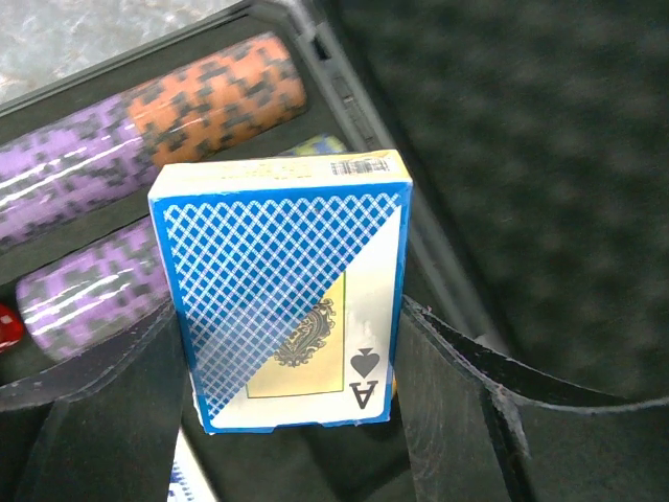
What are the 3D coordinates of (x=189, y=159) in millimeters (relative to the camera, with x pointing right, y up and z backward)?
(-59, 37, -180)

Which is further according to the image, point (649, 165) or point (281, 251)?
point (649, 165)

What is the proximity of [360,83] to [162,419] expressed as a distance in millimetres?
156

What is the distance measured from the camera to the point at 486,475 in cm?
7.5

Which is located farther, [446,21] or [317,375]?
[446,21]

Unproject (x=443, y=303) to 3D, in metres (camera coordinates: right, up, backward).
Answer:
(0.047, -0.023, -0.200)

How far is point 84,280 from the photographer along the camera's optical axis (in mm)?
156

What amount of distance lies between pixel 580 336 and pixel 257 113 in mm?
165

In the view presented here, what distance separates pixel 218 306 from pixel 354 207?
0.146 feet

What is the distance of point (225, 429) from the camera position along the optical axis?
0.143 meters

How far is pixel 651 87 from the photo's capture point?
0.170 meters

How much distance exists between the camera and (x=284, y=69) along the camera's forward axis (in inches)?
7.19

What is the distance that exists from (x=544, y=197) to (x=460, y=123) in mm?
46

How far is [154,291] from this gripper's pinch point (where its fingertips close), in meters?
0.055

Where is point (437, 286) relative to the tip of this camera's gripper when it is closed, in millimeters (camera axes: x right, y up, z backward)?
(58, 2, -51)

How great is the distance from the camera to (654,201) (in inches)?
7.01

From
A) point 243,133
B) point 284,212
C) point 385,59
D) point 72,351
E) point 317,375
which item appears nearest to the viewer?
point 284,212

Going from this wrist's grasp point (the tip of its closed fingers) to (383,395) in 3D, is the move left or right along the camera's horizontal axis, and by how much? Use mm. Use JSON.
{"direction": "right", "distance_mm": 29}

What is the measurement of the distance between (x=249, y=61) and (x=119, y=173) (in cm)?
6.8

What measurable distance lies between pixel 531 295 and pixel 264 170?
0.144 m

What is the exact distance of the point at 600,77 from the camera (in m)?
0.176

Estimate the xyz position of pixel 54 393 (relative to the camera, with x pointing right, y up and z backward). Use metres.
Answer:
(-0.045, -0.023, -0.068)

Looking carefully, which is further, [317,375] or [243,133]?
[243,133]

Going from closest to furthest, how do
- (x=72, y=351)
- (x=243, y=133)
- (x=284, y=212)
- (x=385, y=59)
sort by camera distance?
(x=284, y=212) < (x=72, y=351) < (x=243, y=133) < (x=385, y=59)

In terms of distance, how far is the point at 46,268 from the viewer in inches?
6.36

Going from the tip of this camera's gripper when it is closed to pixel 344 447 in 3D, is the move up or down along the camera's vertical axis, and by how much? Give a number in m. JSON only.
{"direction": "down", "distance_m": 0.063}

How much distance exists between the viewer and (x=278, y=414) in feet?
0.464
